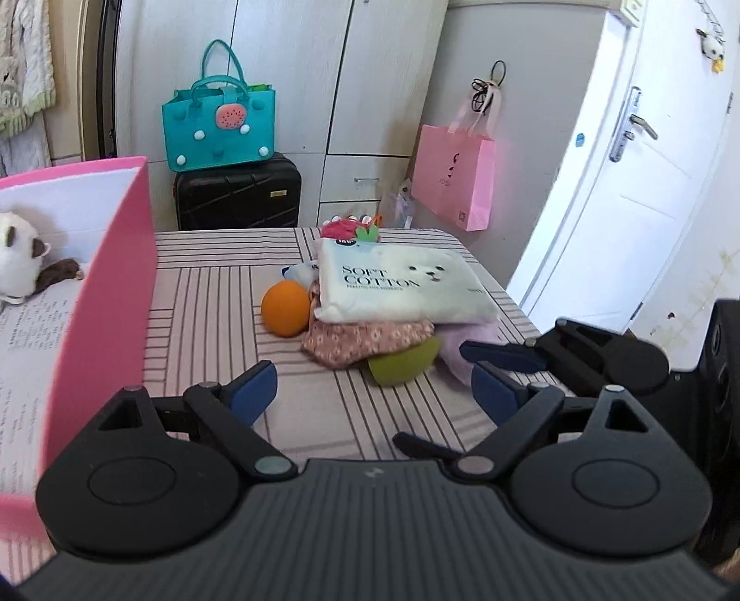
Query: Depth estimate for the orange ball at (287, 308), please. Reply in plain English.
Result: 25.0 cm, roughly.
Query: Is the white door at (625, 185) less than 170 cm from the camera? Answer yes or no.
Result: Yes.
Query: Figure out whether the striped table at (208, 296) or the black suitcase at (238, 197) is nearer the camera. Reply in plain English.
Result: The striped table is the nearer one.
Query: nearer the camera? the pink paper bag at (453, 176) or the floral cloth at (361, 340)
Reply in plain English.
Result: The floral cloth is nearer.
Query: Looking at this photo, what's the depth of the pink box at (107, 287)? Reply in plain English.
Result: Maybe 14.3 cm.
